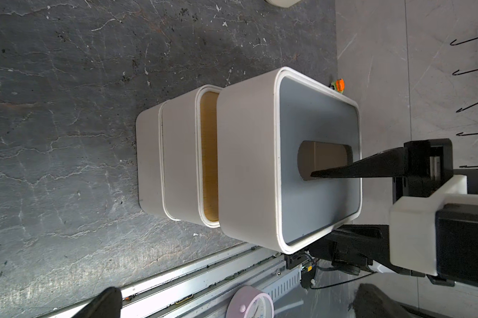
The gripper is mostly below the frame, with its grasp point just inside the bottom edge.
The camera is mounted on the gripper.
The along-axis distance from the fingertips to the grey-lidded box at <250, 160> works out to 0.09 m.
